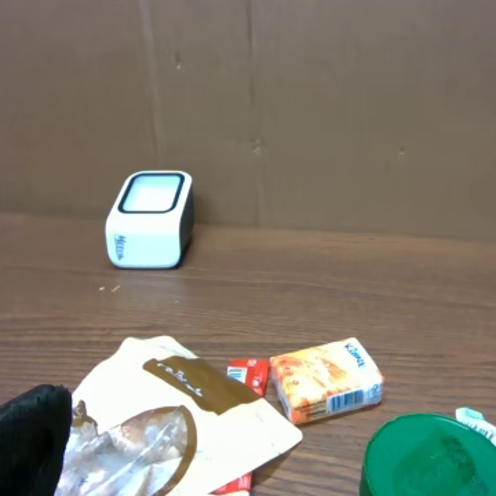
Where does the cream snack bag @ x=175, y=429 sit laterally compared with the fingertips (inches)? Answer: left 2.8 in
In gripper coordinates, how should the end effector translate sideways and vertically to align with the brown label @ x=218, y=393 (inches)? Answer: left 1.9 in, down 6.1 in
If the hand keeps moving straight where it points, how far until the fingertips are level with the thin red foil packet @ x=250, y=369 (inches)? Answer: 8.6 in
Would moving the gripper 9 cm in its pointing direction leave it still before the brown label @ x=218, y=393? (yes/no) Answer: yes
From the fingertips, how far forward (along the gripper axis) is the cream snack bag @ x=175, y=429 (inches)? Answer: 5.3 in
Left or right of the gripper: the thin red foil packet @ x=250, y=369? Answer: left
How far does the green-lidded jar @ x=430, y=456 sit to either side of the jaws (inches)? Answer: right 2.5 in
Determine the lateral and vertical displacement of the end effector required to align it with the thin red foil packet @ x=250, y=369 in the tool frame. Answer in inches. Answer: left 1.2 in, down 6.8 in
